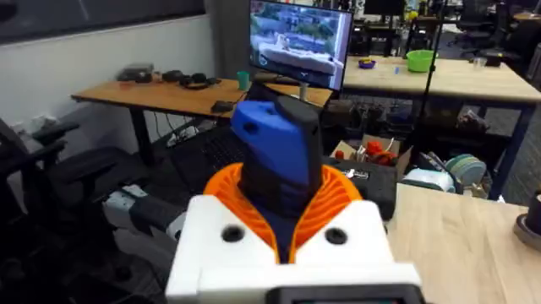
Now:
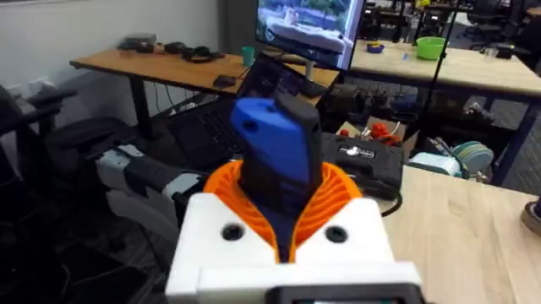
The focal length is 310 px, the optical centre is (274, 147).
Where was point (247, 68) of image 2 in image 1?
[243, 93]
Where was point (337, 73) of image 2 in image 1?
[330, 92]
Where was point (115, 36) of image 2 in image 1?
[114, 68]
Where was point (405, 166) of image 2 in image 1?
[399, 185]
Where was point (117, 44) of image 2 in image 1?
[117, 75]
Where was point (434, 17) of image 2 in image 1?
[422, 31]
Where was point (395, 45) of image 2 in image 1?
[386, 59]
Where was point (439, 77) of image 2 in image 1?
[431, 90]
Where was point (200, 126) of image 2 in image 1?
[200, 155]
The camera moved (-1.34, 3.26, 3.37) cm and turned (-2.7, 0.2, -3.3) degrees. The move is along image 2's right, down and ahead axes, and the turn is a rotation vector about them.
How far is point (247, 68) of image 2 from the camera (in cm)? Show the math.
Same point in image 1: (243, 93)
Lens distortion: small
Without the rotation = (243, 93) rotated by (2.7, -0.2, 3.3) degrees = (245, 76)
Disparity in y = 76 − 68 = 8 px, too small to triangulate
Depth ≈ 171.8 cm
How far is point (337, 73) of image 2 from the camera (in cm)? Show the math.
Same point in image 1: (330, 92)
Lens distortion: small
Without the rotation = (330, 92) rotated by (2.7, -0.2, 3.3) degrees = (333, 80)
Disparity in y = 80 − 73 = 7 px, too small to triangulate
Depth ≈ 175.9 cm
